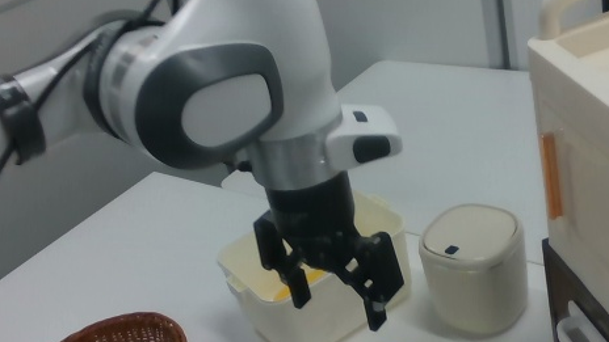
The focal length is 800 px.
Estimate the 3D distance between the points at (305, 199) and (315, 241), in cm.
6.7
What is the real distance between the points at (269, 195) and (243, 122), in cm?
11.9
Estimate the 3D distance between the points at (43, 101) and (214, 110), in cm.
14.9
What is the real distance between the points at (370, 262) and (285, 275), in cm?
11.9
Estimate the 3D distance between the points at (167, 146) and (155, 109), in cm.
2.8
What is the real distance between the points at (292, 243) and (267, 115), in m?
0.185
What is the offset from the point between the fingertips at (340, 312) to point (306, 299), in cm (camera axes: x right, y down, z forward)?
-3.5, -1.0, 2.4
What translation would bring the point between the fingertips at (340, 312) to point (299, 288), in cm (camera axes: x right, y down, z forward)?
-4.1, -2.2, 1.2
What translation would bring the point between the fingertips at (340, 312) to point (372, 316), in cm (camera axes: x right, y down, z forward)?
3.0, -0.2, -4.4
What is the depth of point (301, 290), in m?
0.797
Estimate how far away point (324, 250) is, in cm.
71.4
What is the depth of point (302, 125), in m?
0.630
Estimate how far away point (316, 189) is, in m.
0.675
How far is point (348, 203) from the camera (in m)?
0.698
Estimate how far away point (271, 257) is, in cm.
77.6
